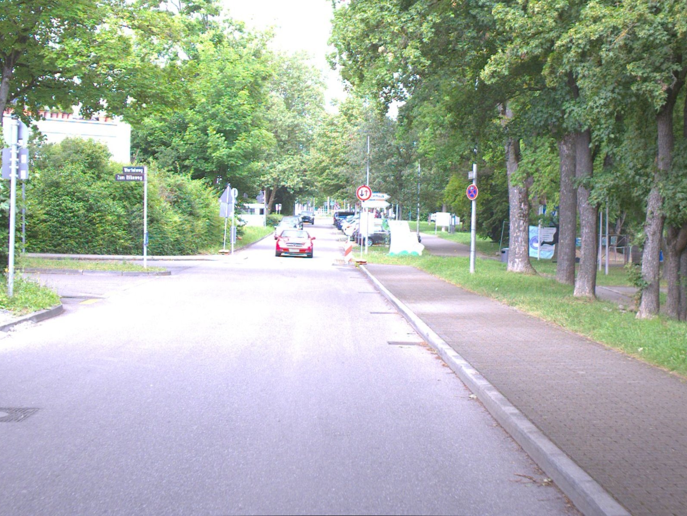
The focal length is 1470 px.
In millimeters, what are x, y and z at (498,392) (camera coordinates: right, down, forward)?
(1345, 1161, 12794)

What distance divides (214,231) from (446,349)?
149ft

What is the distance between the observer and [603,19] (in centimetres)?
1869

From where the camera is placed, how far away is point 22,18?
41212 millimetres

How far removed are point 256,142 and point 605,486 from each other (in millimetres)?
69399

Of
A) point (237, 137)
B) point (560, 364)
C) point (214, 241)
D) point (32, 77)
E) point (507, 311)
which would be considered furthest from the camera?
point (237, 137)

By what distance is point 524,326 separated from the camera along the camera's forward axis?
70.0 feet

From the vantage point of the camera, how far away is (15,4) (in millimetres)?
39020

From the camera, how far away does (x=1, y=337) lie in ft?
60.0

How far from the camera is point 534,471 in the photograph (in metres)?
9.37

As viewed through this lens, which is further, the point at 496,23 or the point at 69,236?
the point at 69,236

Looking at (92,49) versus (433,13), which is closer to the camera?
(433,13)

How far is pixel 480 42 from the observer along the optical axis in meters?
25.6

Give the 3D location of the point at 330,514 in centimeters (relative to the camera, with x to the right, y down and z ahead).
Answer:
(-7, 136, 789)

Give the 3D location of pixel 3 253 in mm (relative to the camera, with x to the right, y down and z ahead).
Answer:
(-5446, -64, 23521)

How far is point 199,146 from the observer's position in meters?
77.7

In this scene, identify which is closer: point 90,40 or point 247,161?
point 90,40

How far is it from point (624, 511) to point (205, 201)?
54056mm

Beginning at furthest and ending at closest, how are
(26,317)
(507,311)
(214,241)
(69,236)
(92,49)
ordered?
(214,241) > (69,236) > (92,49) > (507,311) > (26,317)

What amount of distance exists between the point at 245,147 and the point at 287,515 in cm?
7054

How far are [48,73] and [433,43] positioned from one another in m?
20.2

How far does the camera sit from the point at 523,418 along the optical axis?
11.1 m

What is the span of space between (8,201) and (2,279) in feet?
8.09
